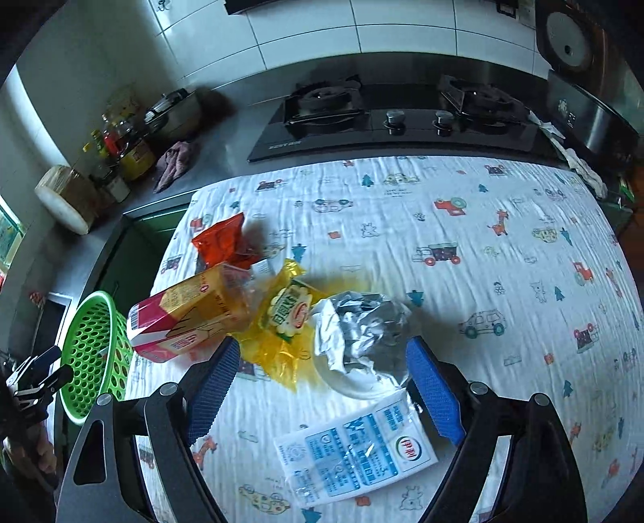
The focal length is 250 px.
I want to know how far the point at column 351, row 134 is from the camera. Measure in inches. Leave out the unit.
17.5
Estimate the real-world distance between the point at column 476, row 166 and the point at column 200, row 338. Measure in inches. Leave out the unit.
17.7
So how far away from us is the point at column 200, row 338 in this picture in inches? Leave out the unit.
8.9
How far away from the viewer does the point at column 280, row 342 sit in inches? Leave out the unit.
7.6
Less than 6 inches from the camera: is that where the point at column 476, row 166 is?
No
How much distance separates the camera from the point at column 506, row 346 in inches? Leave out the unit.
7.1
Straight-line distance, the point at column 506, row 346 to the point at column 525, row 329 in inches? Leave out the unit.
1.2
